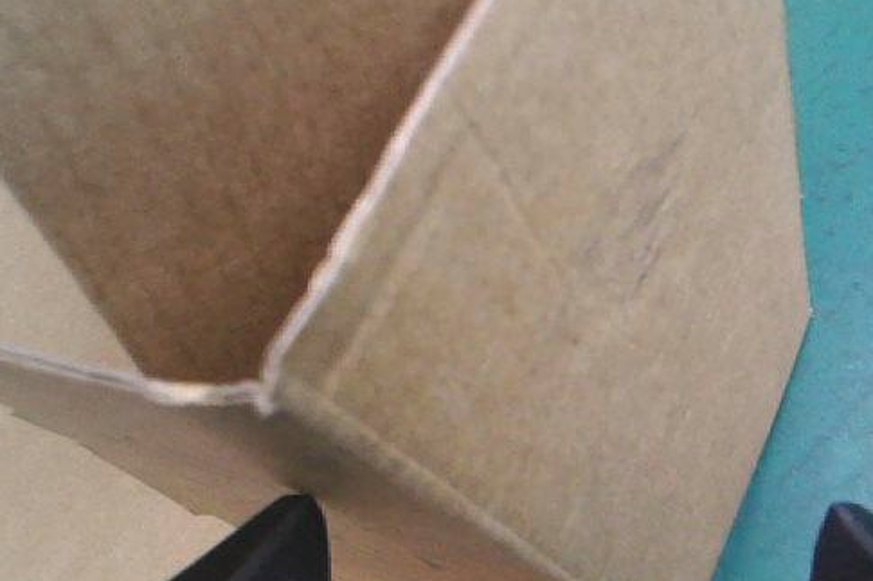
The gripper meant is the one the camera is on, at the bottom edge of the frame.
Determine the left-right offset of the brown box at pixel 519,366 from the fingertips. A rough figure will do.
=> Left: 7 millimeters.
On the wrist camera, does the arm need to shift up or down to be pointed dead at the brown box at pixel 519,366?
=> Up.
